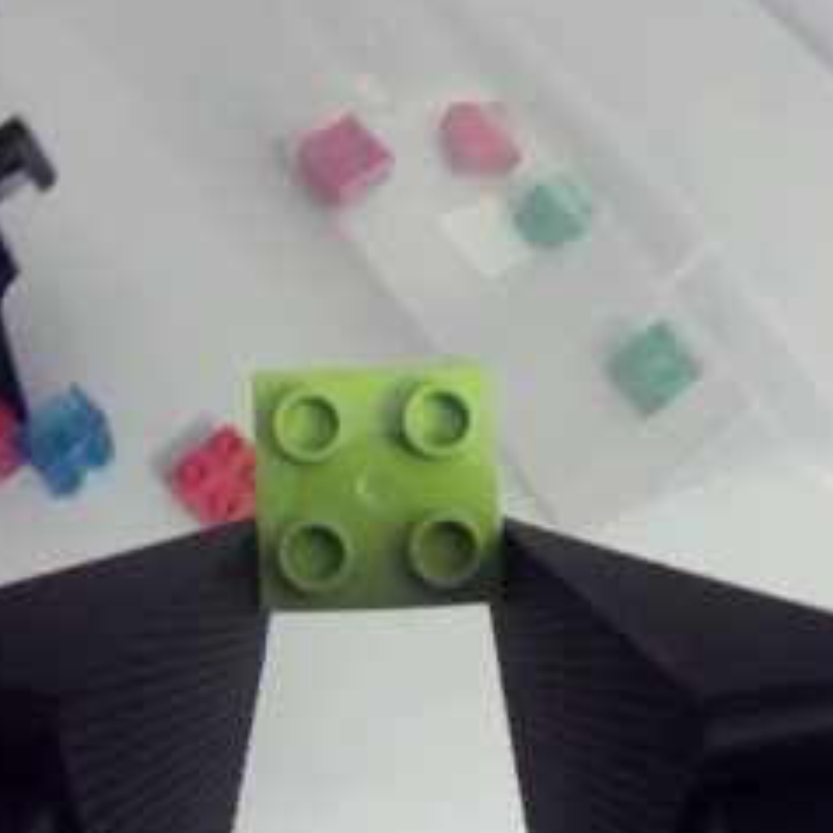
1. Seen from the camera, is the motion left or right when the hand shifts sideways from where the green brick @ 372,435 is to where the translucent blue brick @ 68,435 is?
Left.
2. From the camera's view, can you rule out the red square plastic duplo brick @ 208,477 being to the left of the translucent blue brick @ 68,435?
Yes.
3. Which way do you tap the red square plastic duplo brick @ 208,477, right or left in this view, to close the gap between it and the green brick @ 372,435?
Right.
4. Subtracting the camera distance of the translucent blue brick @ 68,435 from that of the green brick @ 372,435, is the result negative or positive?
Negative.
